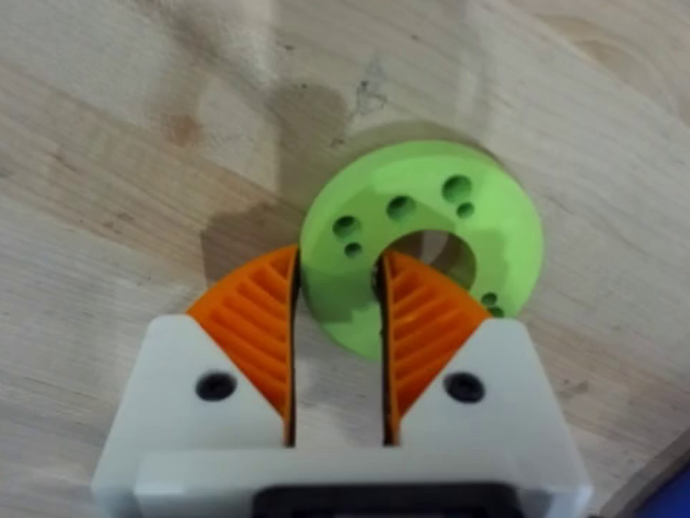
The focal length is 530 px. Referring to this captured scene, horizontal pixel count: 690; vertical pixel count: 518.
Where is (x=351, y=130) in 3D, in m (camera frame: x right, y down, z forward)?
(0.002, -0.044, 0.181)

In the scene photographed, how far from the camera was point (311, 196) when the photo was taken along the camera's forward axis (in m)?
0.192

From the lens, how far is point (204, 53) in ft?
0.534

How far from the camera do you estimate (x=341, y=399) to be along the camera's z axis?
24.9cm

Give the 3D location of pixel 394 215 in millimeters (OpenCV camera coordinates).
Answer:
(18, -16, 192)

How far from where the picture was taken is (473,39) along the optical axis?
16.9cm

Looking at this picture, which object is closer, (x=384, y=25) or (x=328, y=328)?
(x=384, y=25)

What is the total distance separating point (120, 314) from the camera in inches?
8.30

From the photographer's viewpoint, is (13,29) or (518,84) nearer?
(13,29)

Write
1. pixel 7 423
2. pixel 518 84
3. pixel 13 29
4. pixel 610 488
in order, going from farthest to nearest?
pixel 610 488, pixel 7 423, pixel 518 84, pixel 13 29

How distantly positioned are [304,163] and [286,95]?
0.080 feet

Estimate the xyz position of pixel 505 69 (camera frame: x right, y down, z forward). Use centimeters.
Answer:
(5.3, -6.3, 17.5)

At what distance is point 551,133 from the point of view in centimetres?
18.9

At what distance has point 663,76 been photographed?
0.183 meters

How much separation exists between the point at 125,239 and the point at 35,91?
0.058 m

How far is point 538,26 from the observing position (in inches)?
6.67

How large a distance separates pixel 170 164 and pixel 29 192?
5.1 centimetres

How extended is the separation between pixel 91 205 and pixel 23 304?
2.18 inches

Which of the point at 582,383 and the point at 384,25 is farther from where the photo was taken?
the point at 582,383

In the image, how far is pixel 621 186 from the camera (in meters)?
0.204

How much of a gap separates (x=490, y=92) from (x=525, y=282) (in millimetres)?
73

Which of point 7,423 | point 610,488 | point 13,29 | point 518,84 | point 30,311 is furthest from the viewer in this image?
point 610,488
